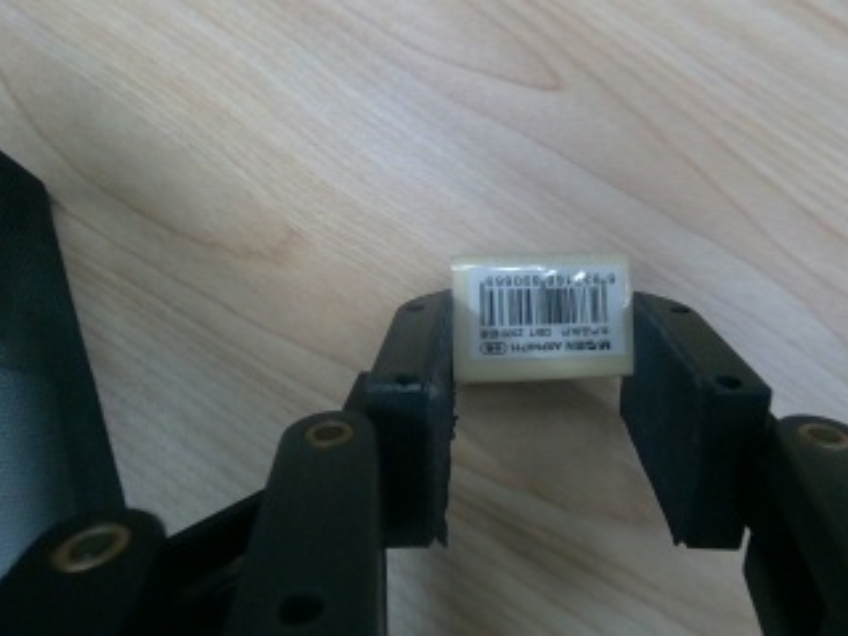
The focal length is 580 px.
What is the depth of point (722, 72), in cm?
12.6
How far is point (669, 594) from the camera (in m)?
0.109
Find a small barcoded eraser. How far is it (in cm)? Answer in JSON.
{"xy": [541, 306], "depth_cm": 10.8}
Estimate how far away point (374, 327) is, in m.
0.117
